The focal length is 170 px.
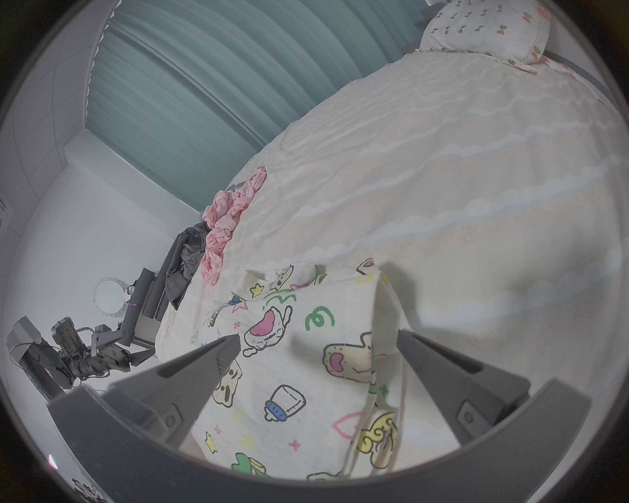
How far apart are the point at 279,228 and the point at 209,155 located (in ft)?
5.919

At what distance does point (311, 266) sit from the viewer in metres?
0.176

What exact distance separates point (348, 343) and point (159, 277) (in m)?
2.588

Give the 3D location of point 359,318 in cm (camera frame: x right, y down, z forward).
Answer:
(2.3, 3.4, 8.2)

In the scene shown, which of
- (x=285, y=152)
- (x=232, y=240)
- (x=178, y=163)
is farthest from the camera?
(x=178, y=163)

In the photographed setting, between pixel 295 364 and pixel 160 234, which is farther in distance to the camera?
pixel 160 234

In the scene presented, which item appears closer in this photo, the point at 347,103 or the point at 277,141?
the point at 347,103

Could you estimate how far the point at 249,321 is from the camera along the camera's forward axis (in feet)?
0.445

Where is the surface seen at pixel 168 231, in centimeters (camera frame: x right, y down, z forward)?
(-205.5, -29.0, 192.4)

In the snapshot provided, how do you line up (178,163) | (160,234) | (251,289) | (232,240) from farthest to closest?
(160,234), (178,163), (232,240), (251,289)

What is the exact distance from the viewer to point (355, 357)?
0.079m

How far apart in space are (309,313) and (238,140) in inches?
68.32

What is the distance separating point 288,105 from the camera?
102.9 cm

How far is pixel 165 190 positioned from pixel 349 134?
9.177 ft

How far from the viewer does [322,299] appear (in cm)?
9.8

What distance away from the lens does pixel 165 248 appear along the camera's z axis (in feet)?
6.258

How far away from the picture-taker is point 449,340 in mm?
82

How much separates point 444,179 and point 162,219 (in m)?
2.859

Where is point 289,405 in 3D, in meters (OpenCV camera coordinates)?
(-0.016, 0.100, 0.087)

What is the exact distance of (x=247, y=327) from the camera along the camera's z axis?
134 millimetres

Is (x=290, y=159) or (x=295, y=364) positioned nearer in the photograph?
(x=295, y=364)

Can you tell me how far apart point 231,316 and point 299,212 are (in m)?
0.172

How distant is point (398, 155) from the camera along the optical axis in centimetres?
18.5
